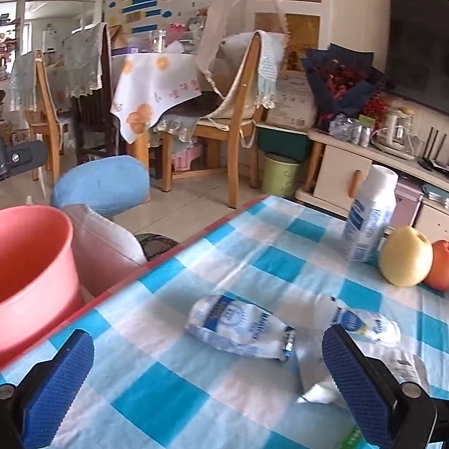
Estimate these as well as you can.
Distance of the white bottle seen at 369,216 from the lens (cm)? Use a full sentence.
The white bottle seen at 369,216 lies at roughly 32.5 cm from the camera.
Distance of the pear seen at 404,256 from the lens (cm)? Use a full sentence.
The pear seen at 404,256 lies at roughly 30.0 cm from the camera.
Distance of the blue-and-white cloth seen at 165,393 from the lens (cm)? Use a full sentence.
The blue-and-white cloth seen at 165,393 lies at roughly 20.1 cm from the camera.
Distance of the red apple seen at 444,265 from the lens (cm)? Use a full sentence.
The red apple seen at 444,265 lies at roughly 29.5 cm from the camera.
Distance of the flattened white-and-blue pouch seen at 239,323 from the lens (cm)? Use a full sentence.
The flattened white-and-blue pouch seen at 239,323 lies at roughly 24.2 cm from the camera.
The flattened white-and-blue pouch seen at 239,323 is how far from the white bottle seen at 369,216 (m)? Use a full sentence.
Measured point to point, the white bottle seen at 369,216 and the flattened white-and-blue pouch seen at 239,323 are 0.227 m apart.
